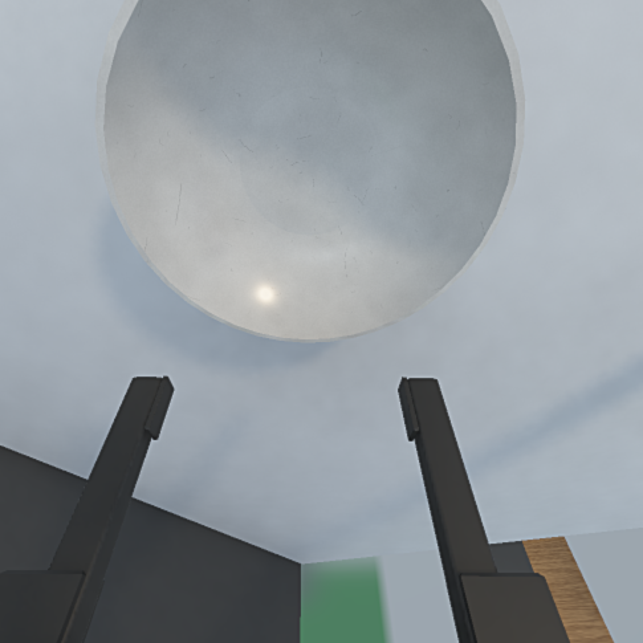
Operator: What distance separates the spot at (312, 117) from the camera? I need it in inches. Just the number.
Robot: 6.7
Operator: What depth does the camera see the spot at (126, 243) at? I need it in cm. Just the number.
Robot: 21.7
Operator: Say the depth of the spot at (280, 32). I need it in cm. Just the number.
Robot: 14.1
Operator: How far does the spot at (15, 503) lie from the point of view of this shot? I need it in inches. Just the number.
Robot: 15.9
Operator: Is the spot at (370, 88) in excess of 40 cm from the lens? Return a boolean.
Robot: False
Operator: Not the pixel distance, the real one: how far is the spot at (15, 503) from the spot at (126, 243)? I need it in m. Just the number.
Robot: 0.429
